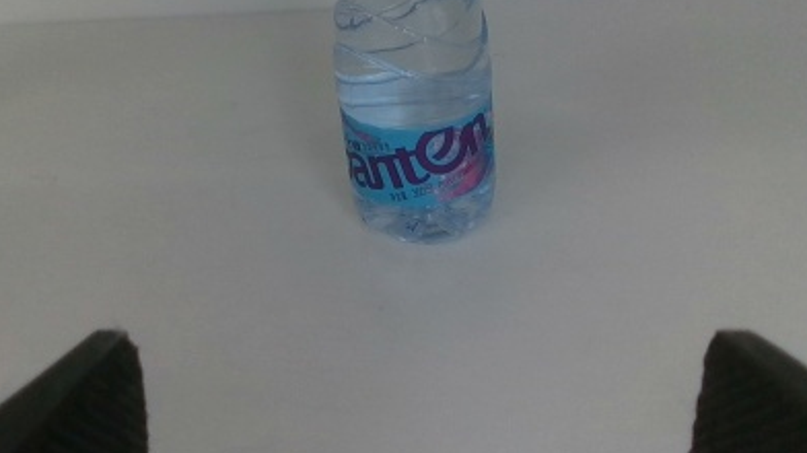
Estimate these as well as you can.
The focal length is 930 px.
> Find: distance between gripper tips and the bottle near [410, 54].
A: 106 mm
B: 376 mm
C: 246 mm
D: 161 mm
C
